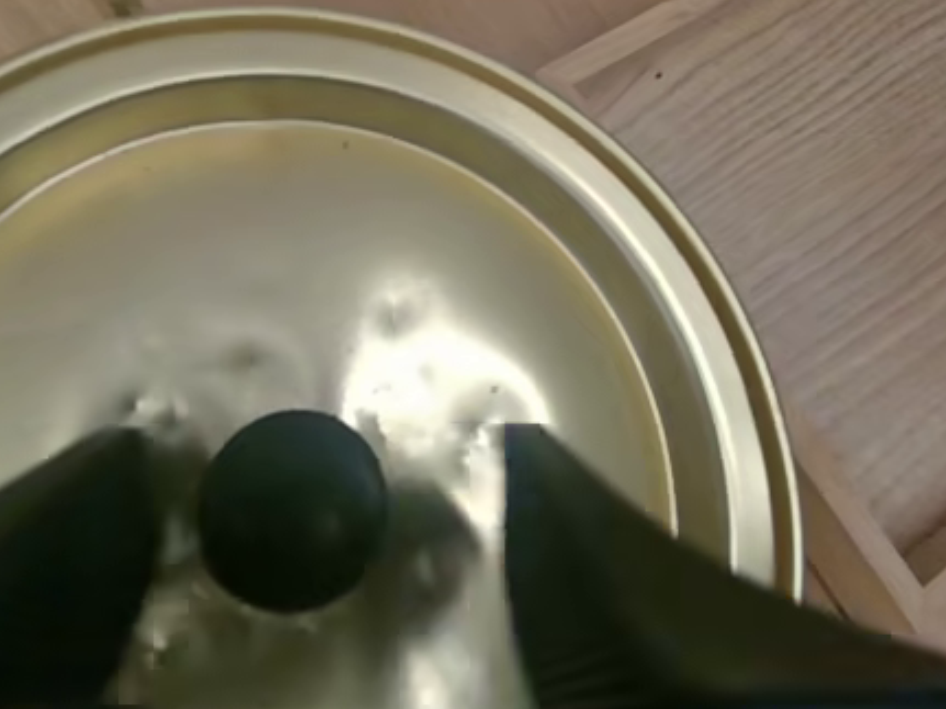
The small black knob is roughly 0.023 meters across.
The distance separating the lid at pixel column 183, row 227 and the small black knob at pixel column 295, row 499 is roughly 0.057 meters.
The distance between the lens and the lid is 0.143 meters.
